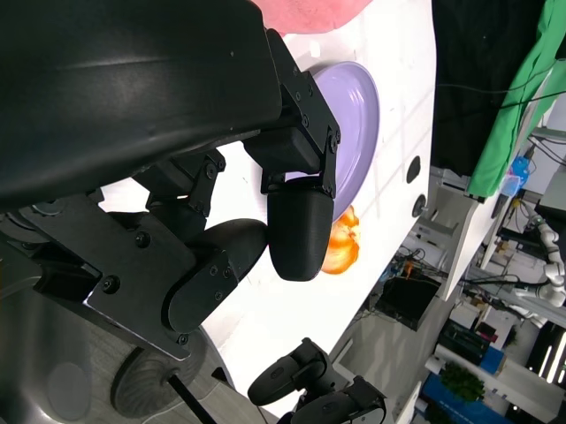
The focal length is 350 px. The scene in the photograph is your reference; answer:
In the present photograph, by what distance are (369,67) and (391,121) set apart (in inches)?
5.12

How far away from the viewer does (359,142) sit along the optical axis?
48.0cm

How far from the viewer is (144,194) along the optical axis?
0.867 feet

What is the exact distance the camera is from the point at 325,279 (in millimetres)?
578

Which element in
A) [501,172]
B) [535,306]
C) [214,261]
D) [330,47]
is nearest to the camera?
[214,261]

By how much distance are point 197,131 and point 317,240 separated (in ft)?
0.244

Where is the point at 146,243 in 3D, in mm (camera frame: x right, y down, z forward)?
(-36, 8, 88)

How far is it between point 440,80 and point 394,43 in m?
0.515

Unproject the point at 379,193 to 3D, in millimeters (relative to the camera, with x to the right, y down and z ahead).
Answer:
(163, -34, 623)

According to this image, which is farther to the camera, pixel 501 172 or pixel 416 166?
pixel 501 172

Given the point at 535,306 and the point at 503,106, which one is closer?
the point at 503,106

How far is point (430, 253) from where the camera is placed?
2647 mm

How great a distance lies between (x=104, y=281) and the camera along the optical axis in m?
0.079

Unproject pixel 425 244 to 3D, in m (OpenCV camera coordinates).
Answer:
(1.062, 0.248, 2.693)

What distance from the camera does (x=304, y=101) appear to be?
4.74 inches

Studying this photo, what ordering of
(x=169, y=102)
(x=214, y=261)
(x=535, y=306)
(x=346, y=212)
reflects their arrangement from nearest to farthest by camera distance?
(x=169, y=102) → (x=214, y=261) → (x=346, y=212) → (x=535, y=306)

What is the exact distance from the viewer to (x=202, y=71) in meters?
0.072

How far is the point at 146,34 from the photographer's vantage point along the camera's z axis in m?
0.062

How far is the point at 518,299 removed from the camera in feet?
7.741

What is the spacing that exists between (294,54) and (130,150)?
30.3 centimetres

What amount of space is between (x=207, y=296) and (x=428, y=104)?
65.7cm

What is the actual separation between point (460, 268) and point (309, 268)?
5.042ft

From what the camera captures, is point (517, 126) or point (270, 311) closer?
point (270, 311)
